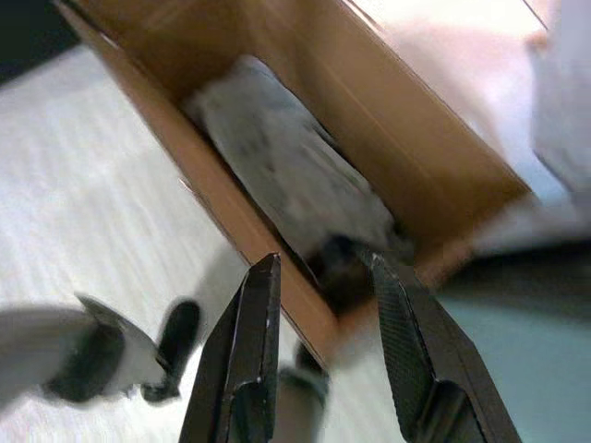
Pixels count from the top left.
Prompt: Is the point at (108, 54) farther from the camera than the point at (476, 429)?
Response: Yes.

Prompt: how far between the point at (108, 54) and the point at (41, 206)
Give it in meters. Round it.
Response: 0.52

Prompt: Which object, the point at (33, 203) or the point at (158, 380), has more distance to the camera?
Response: point at (33, 203)

